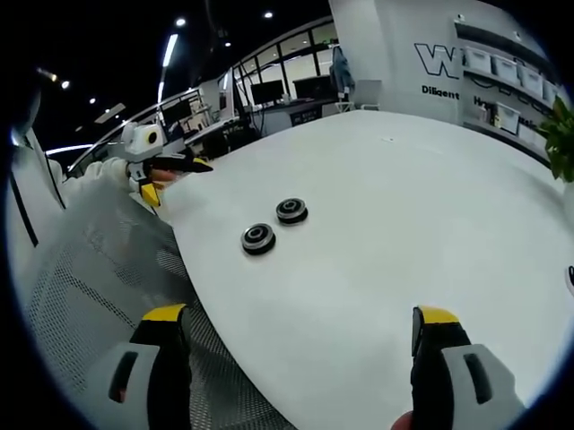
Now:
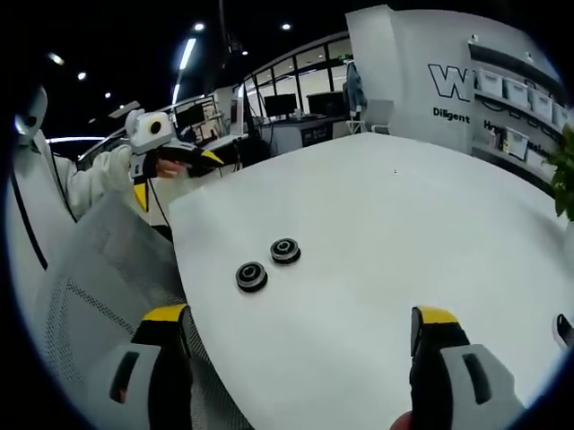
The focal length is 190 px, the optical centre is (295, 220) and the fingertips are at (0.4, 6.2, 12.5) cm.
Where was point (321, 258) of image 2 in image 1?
[326, 219]
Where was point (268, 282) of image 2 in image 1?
[276, 243]
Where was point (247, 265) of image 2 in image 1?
[252, 227]
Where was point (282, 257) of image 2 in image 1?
[288, 216]
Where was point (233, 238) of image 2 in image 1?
[233, 211]
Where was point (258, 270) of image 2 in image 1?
[265, 231]
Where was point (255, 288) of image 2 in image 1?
[261, 251]
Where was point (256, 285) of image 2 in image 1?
[263, 247]
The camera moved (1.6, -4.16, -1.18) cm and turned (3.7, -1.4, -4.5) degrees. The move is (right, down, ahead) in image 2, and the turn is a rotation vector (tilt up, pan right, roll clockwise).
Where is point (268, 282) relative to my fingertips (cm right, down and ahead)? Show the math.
In image 1: (276, 243)
Lens distortion: too large to triangulate
Depth by eye ≈ 24.9 cm
Right of the camera ≈ -3.7 cm
Down from the camera ≈ 8.6 cm
From the fingertips = (right, down, depth) − fingertips = (-3.7, 8.6, 24.9) − (0.4, 6.2, 12.5) = (-4.1, 2.4, 12.4) cm
If I closed now, would that point be between the fingertips? no
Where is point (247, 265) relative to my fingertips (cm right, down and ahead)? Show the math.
In image 1: (252, 227)
Lens distortion: small
Corrected for the turn = (252, 227) rotated by (-3.7, 1.4, 4.5) degrees = (256, 236)
Disparity in y = 236 − 265 = -29 px
Pixels from centre = 236 − 220 = 16 px
Depth = (focal length × move down − pixels from centre × move ahead) ÷ disparity = (190 × (-4.16) − 16 × (-1.18)) ÷ (-29) = (-790.4 − (-18.88)) ÷ (-29) = -771.52 ÷ (-29) = 26.6 cm
Right of the camera ≈ -7.1 cm
Down from the camera ≈ 6.6 cm
From the fingertips = (right, down, depth) − fingertips = (-7.1, 6.6, 26.6) − (0.4, 6.2, 12.5) = (-7.5, 0.4, 14.1) cm
If I closed now, would that point be between the fingertips? no
